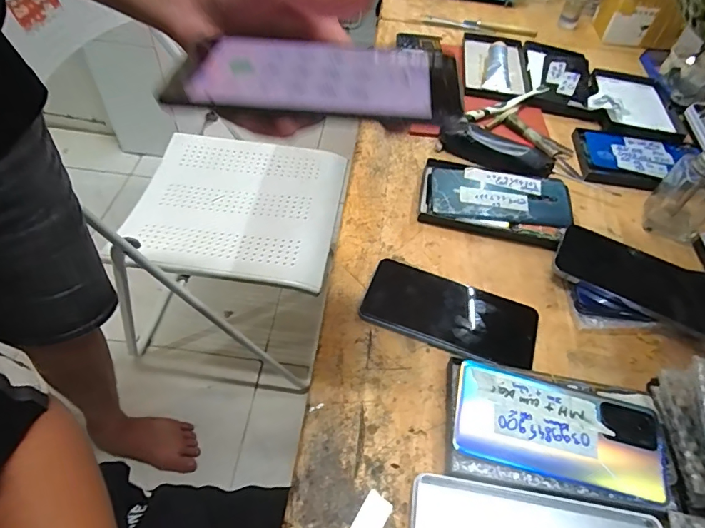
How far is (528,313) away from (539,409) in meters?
0.106

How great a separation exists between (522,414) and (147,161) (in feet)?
4.761

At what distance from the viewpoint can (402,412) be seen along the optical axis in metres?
0.379

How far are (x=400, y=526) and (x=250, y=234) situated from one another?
0.617 meters

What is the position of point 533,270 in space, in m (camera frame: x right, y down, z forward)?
(0.191, 0.007, 0.480)

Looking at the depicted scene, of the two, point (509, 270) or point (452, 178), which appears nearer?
point (509, 270)

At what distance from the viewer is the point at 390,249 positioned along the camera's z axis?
0.483 m

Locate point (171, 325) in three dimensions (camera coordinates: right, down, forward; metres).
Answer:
(-0.457, 0.154, 1.146)

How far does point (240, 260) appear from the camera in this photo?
2.656ft

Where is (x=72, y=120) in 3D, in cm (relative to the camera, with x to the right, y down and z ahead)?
(-92.7, -47.3, 150.0)

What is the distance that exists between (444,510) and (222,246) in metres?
0.609

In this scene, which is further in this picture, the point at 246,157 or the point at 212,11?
the point at 246,157

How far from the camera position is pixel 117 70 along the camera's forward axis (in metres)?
1.240

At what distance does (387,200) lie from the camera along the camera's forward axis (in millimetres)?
529

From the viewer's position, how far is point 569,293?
460mm

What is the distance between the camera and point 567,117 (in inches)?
25.09

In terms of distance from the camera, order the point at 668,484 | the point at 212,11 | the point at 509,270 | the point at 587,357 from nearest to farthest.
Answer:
the point at 212,11
the point at 668,484
the point at 587,357
the point at 509,270

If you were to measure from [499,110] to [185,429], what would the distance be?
89.8 cm

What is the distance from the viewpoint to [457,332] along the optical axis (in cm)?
41.8

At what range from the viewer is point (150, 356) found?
3.629ft

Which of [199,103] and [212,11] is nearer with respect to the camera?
[199,103]

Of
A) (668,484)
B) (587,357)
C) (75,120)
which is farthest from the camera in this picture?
(75,120)

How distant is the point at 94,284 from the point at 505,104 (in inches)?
23.82
